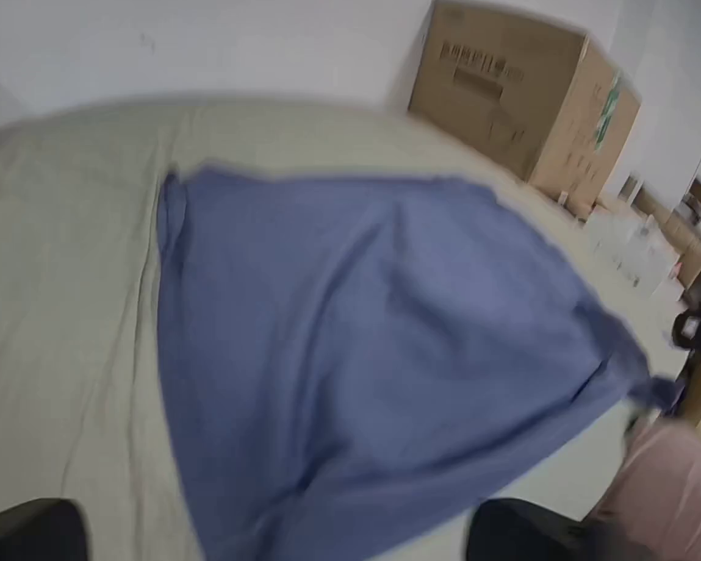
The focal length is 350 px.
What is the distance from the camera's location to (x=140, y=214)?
0.327m

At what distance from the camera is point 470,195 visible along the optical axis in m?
0.566

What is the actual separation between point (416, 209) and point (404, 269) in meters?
0.137

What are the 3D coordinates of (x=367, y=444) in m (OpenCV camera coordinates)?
(0.014, 0.100, 0.198)

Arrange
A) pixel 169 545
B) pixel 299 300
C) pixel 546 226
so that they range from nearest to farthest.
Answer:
pixel 169 545, pixel 299 300, pixel 546 226

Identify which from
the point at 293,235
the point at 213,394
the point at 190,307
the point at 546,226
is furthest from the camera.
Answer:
the point at 546,226

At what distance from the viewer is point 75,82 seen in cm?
66.5

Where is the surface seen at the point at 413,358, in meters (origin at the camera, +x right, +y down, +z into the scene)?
(0.050, 0.060, 0.266)

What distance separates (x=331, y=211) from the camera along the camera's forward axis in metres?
0.395

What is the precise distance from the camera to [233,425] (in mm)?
183

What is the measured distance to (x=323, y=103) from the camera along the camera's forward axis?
1.014 metres

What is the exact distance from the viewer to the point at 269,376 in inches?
8.44

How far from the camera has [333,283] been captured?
0.990ft

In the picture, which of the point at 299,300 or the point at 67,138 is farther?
the point at 67,138

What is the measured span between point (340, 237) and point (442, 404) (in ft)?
0.636

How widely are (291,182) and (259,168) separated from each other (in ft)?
0.249

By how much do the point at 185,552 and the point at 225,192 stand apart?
1.177 ft

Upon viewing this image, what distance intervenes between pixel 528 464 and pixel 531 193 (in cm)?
83.4

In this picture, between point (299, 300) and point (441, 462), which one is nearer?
point (441, 462)

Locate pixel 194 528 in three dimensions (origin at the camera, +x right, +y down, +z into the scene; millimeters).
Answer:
(-75, 125, 131)

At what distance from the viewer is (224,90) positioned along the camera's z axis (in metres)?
0.929

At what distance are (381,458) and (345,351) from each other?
83mm

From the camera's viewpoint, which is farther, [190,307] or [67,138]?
[67,138]
